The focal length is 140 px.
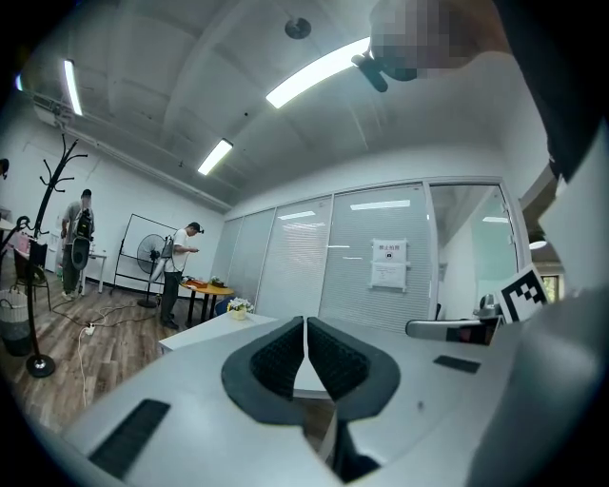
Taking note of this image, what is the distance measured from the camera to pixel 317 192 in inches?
81.88

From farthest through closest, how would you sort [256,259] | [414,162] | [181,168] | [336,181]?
[181,168] > [256,259] > [336,181] > [414,162]

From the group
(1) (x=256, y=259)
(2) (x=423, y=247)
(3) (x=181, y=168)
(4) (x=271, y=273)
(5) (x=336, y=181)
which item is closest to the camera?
(2) (x=423, y=247)

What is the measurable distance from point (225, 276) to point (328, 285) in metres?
2.579

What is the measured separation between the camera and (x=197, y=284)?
210.1 cm

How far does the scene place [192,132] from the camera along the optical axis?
2.321 m

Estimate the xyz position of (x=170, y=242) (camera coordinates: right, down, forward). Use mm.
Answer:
(-2201, -48, 1879)

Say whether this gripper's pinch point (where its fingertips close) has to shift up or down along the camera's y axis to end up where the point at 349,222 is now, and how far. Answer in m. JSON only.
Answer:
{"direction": "up", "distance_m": 0.325}

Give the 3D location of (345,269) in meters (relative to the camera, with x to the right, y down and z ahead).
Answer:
(0.455, 0.271, 1.531)

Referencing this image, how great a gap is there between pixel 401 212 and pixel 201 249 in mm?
4491

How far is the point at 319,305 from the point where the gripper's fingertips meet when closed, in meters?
1.618

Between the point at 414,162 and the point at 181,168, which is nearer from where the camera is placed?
the point at 414,162

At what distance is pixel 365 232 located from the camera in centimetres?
150.6

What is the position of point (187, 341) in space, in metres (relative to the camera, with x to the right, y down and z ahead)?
(-0.654, 0.547, 0.587)

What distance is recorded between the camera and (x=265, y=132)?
232.0 centimetres

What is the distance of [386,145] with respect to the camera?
1.596 m

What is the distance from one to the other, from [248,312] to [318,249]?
1070 millimetres

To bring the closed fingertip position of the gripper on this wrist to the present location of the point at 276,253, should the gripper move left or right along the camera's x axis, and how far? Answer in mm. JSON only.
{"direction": "left", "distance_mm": 447}

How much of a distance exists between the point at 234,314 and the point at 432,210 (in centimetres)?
215.1

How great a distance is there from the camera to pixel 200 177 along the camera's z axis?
339.8cm

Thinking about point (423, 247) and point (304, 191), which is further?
point (304, 191)

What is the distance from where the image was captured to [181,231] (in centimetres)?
200.5

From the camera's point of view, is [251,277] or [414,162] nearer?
[414,162]

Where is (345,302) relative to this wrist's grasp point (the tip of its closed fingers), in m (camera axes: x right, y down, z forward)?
(0.429, 0.558, 1.316)

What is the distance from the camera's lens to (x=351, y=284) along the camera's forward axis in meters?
1.448

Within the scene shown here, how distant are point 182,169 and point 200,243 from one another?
7.058 feet

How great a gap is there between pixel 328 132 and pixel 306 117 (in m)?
0.458
